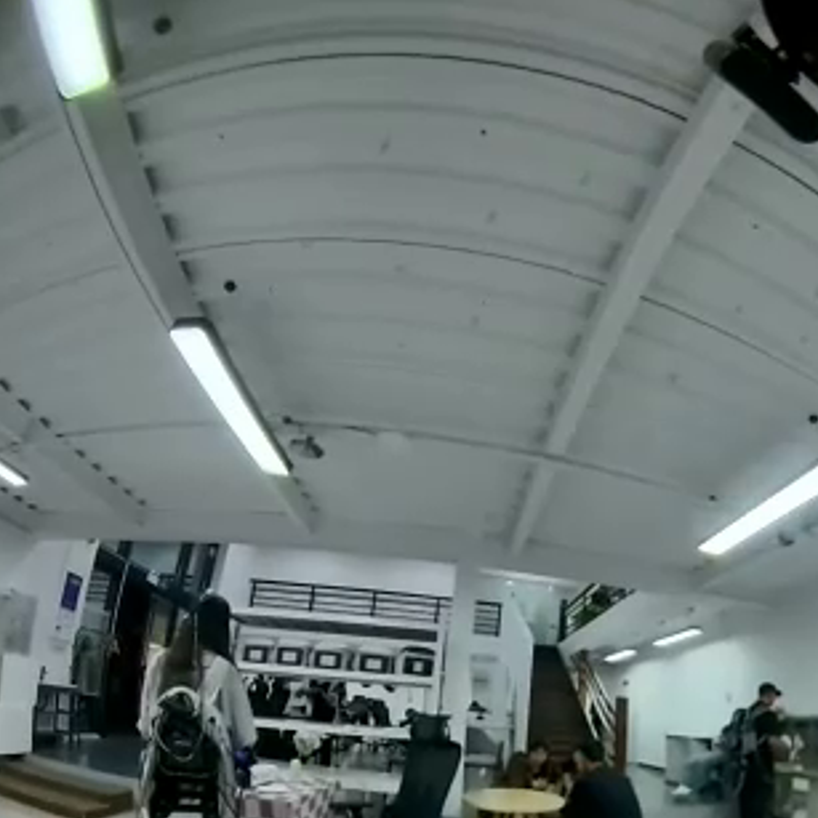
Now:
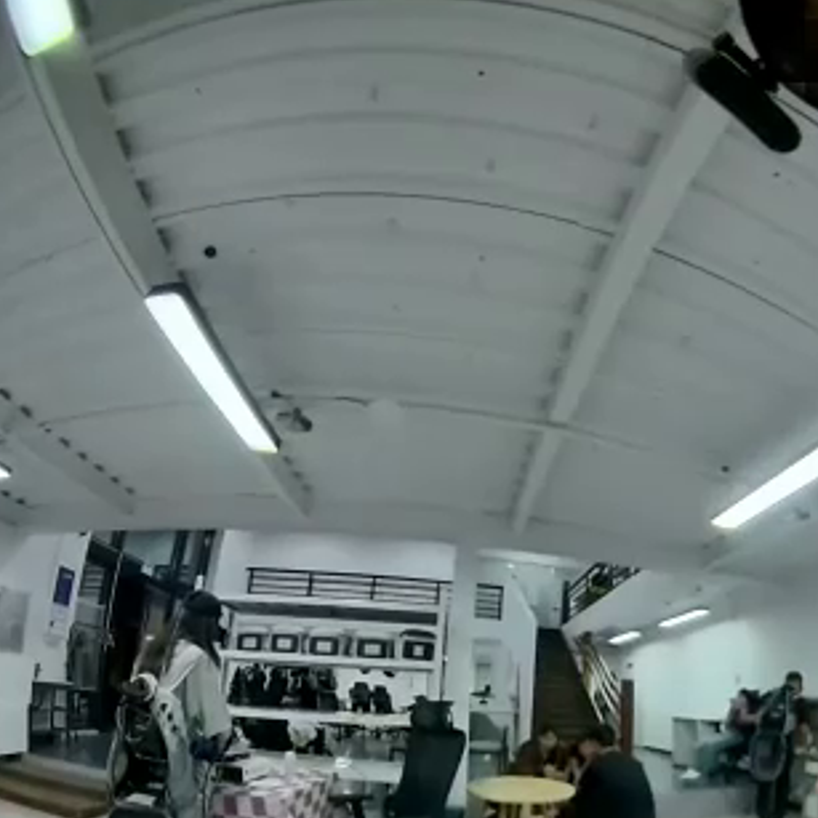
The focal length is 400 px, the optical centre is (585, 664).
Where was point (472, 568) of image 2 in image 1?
[472, 586]
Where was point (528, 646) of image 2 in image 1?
[525, 662]
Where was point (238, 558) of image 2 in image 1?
[242, 570]
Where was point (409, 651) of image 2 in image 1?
[409, 667]
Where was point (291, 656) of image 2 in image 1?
[295, 669]
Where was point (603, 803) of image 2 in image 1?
[592, 816]
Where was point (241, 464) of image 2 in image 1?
[252, 484]
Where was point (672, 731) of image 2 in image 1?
[666, 748]
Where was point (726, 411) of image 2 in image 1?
[711, 444]
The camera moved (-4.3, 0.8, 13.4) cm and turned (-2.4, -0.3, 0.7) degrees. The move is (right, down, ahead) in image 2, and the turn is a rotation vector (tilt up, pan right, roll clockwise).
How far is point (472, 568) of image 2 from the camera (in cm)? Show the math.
In image 1: (472, 586)
Lens distortion: small
Corrected for the turn = (472, 586) rotated by (2.4, 0.3, -0.7) degrees = (472, 570)
Shift in y = 570 − 568 = 2 px, too small to triangulate
Estimated depth ≈ 338.1 cm
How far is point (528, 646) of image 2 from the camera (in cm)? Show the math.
In image 1: (525, 662)
Lens distortion: small
Corrected for the turn = (525, 662) rotated by (2.4, 0.3, -0.7) degrees = (527, 646)
Shift in x = 527 − 528 = -1 px, too small to triangulate
Estimated depth ≈ 520.9 cm
